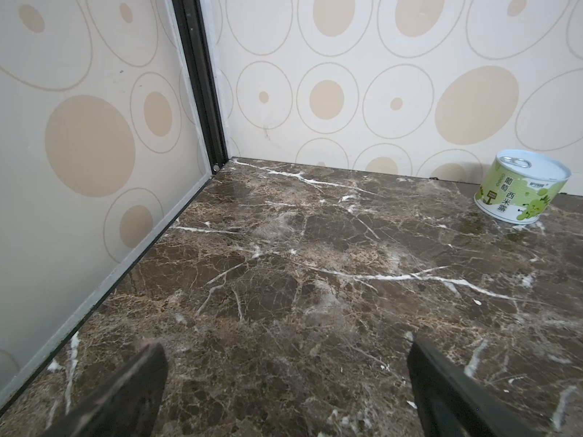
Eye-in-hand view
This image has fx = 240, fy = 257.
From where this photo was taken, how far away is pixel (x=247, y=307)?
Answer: 237 mm.
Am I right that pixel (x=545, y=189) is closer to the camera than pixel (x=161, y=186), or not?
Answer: Yes.
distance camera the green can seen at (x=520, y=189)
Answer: 300 mm.
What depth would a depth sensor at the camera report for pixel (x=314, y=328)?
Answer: 222 mm.
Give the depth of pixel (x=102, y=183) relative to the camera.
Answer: 294 mm.
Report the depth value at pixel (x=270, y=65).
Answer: 402 mm.
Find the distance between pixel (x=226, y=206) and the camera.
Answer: 357 mm.
